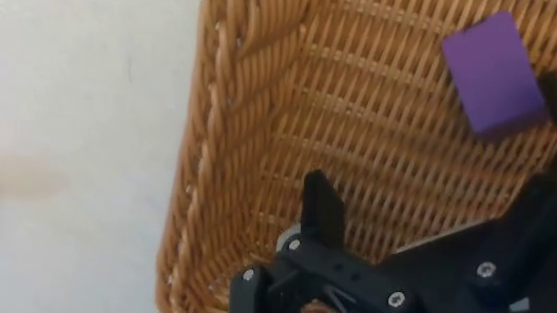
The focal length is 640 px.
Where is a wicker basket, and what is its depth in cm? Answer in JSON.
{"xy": [222, 126], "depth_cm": 26.4}
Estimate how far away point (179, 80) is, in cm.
31.6
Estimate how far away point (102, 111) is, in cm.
33.0
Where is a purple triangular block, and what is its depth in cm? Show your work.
Position in the image: (494, 74)
Edges: (458, 92), (529, 64)
Apparent size = sqrt((529 - 458)**2 + (92 - 64)**2) = 76 px
Actual size ~ 3.0 cm
Depth = focal length * actual size / apparent size = 640 * 3.0 / 76 = 25.3 cm
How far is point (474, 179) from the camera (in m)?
0.330
